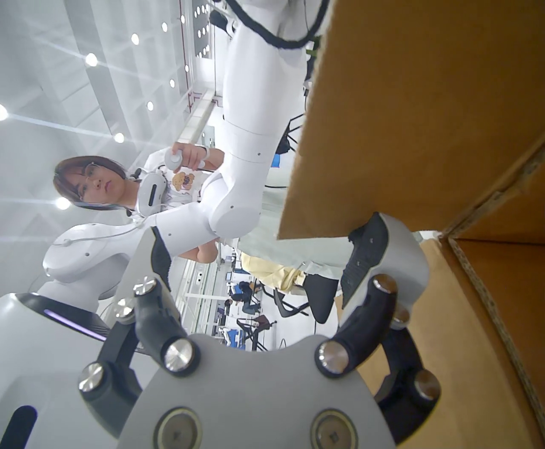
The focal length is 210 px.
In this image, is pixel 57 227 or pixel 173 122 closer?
pixel 57 227

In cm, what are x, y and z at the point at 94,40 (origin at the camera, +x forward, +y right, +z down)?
(324.8, -305.9, -315.3)

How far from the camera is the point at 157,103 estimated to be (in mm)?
4927

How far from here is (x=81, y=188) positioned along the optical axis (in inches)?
24.62

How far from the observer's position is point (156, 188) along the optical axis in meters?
0.681

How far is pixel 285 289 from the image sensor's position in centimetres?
125.5

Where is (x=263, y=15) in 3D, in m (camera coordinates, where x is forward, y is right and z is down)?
(0.176, -0.002, -0.186)

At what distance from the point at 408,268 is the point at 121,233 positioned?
16.52 inches

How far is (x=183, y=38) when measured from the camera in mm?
4984

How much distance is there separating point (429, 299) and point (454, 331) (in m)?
0.022

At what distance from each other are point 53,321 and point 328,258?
67.3 centimetres

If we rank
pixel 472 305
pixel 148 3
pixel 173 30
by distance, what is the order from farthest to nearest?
pixel 173 30
pixel 148 3
pixel 472 305

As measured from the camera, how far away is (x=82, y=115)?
11.530 ft

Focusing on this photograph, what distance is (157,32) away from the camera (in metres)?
4.336

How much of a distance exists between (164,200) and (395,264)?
0.762 m

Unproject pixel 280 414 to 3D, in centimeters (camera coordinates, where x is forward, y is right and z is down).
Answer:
(4.4, 0.3, 4.5)

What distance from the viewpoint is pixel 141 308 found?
0.070 m

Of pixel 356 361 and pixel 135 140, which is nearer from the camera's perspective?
pixel 356 361

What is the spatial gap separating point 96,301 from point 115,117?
5.182 metres

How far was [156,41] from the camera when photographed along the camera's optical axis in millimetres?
4382

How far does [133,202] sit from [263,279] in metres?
0.887

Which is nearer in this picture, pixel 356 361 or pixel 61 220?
pixel 356 361

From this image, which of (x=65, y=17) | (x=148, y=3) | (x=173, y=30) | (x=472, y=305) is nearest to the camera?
(x=472, y=305)
